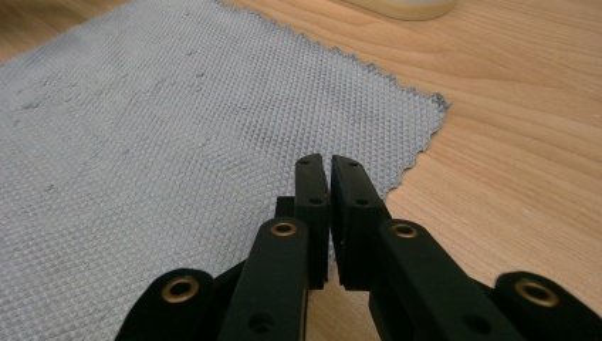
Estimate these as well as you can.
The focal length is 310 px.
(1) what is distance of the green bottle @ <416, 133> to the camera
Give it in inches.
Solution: I don't see the green bottle anywhere in the frame.
(2) Depth reading at the cloth @ <176, 128> (inches)?
Solution: That's 6.3 inches.
